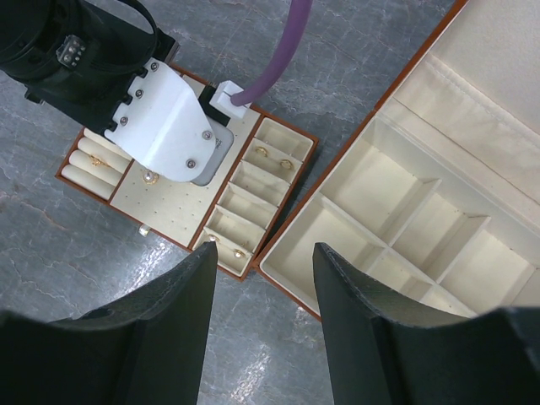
further back: the point at (219, 256) or the point at (338, 325) - the point at (219, 256)
further back: the point at (439, 358) or the point at (374, 48) - the point at (374, 48)
further back: the point at (179, 160) or the point at (216, 380) - the point at (216, 380)
the point at (202, 391) depth value - 32 cm
d(the point at (179, 160), the point at (439, 358)) - 18 cm
